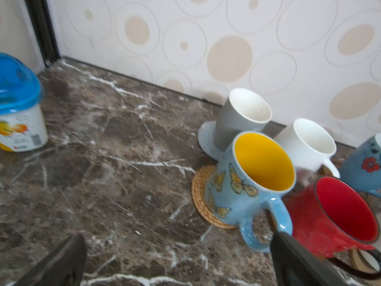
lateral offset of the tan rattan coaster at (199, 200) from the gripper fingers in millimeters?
38 right
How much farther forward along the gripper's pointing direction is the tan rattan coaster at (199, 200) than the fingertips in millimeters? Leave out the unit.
173
